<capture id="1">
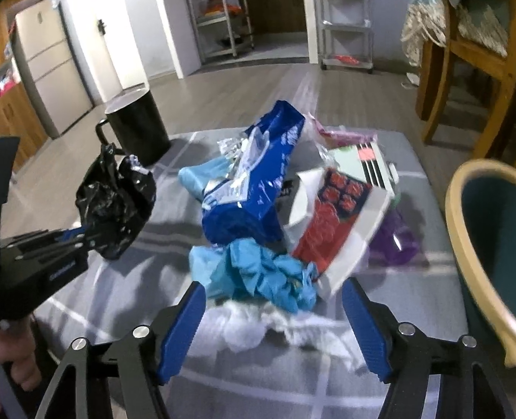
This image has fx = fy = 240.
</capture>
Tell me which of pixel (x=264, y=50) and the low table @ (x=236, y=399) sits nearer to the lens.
The low table @ (x=236, y=399)
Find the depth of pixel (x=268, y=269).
Around 15.4 cm
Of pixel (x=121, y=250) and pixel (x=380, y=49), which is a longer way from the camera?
Pixel (x=380, y=49)
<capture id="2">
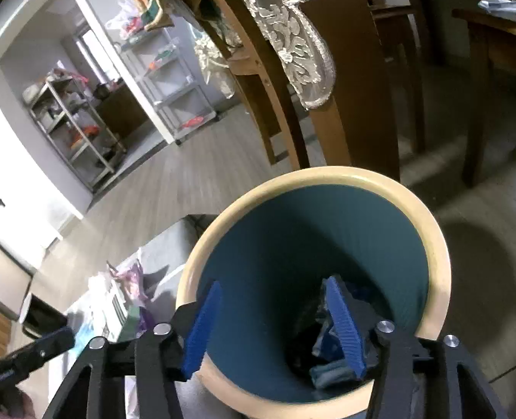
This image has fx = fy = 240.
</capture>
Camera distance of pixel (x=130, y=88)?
Around 133.8 cm
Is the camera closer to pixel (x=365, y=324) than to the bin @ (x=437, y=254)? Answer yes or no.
Yes
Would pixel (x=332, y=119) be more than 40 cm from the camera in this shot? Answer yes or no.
No
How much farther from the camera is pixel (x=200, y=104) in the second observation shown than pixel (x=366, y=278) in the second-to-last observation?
135.4 cm
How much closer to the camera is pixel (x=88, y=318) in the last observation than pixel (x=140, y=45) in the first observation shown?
124.8 cm
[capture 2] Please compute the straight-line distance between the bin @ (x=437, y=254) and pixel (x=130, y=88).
Around 183.5 cm
